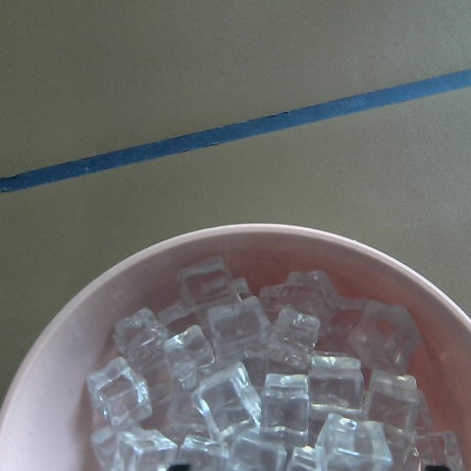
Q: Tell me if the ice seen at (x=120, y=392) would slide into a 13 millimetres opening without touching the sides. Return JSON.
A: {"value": false}
